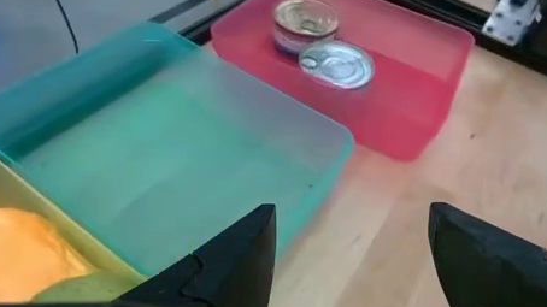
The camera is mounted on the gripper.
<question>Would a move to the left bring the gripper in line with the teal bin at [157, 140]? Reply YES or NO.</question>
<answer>YES</answer>
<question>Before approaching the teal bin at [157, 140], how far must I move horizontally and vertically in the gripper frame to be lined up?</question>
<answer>left 16.6 centimeters and down 6.6 centimeters</answer>
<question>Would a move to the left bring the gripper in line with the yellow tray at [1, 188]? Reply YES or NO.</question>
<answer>YES</answer>
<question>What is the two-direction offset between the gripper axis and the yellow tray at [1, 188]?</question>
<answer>left 23.4 centimeters and down 6.5 centimeters</answer>
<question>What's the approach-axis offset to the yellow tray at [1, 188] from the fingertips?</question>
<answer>15.1 centimeters</answer>
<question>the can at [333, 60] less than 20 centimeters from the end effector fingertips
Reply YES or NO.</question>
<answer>NO</answer>
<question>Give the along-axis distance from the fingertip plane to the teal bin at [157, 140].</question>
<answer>26.1 centimeters</answer>
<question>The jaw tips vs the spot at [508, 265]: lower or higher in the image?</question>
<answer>higher</answer>
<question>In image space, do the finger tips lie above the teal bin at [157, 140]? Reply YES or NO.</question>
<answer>NO</answer>
